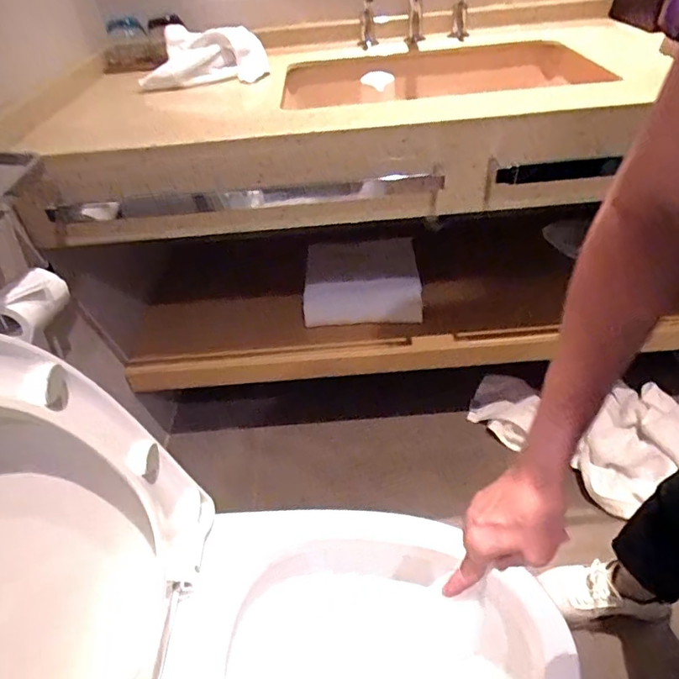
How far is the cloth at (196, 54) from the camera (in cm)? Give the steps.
Opposite edges: (138, 80), (269, 70)
Physical size: about 25.2 cm
Apparent size = sqrt((269 - 138)^2 + (80 - 70)^2) = 131 px
Focal length: about 490 px
Depth = focal length * physical size / apparent size = 490 * 25.2 / 131 = 94.3 cm
